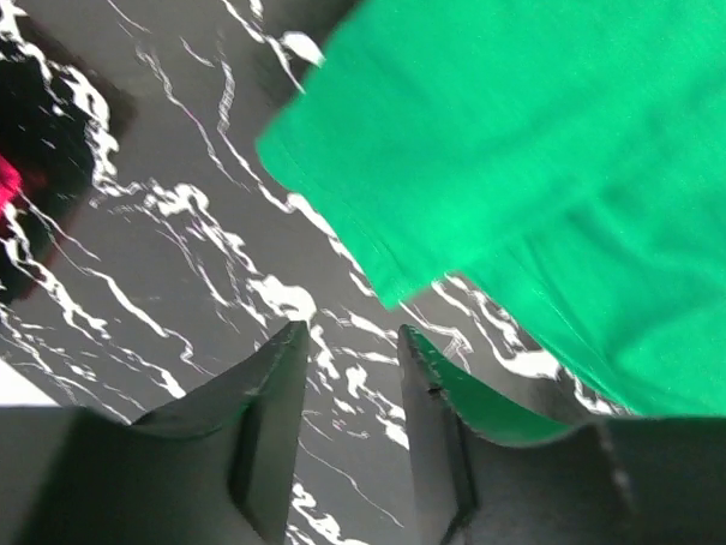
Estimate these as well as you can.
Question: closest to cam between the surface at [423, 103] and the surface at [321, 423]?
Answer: The surface at [423, 103].

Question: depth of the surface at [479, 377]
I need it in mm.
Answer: About 260 millimetres.

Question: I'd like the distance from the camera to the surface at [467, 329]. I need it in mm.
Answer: About 248 millimetres.

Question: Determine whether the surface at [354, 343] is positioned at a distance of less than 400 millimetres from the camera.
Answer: Yes.

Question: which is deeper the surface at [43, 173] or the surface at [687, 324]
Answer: The surface at [43, 173].

